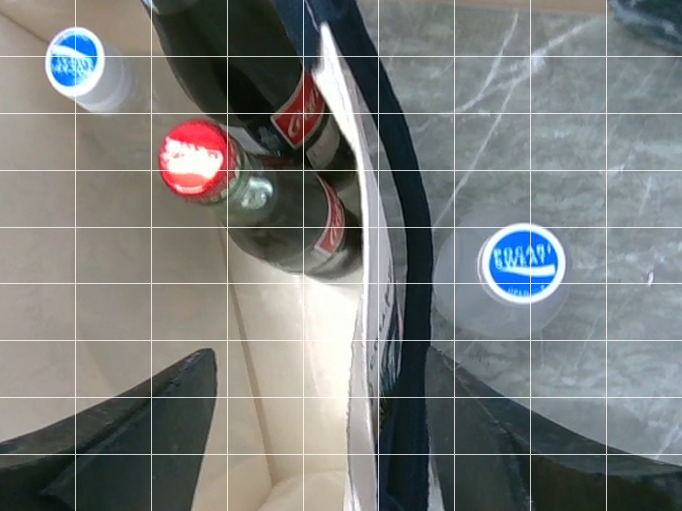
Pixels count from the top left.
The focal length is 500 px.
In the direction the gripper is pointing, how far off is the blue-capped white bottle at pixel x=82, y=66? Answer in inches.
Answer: The axial distance from the jaws to the blue-capped white bottle at pixel x=82, y=66 is 5.3in.
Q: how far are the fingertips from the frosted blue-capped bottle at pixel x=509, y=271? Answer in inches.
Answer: Measured from the fingertips, the frosted blue-capped bottle at pixel x=509, y=271 is 3.2in away.
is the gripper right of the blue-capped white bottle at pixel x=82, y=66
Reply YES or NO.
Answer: YES
